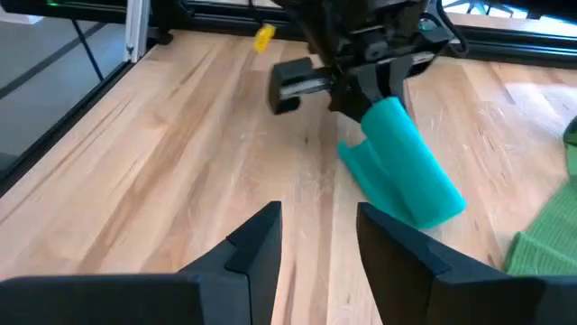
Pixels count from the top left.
How far from the spot at pixel (83, 183) is the spot at pixel (301, 243), in centimeters? Answer: 19.5
How far from the spot at pixel (122, 89) is the spot at pixel (456, 23), in centimeters? Answer: 52.4
How far from the spot at pixel (30, 196) is the spot at pixel (59, 145), in centimeters? Answer: 6.0
Tell me the distance from the viewpoint to the spot at pixel (456, 23). Report lengths in centimeters. Answer: 49.1
How big is the depth gap between the spot at pixel (143, 165) and the spot at pixel (301, 243), in centimeters? Answer: 4.5
the spot at pixel (30, 196) vs the spot at pixel (59, 145), which is further away Answer: spot at pixel (59, 145)
In this picture, how far from the camera is the spot at pixel (122, 89), in centimeters? Answer: 34.4
